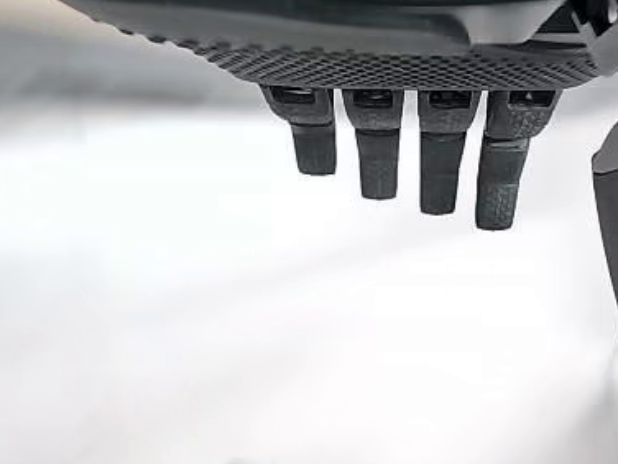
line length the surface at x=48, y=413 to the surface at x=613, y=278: 67.3 cm
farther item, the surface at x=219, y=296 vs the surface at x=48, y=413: the surface at x=219, y=296
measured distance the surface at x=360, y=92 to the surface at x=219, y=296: 65.3 cm
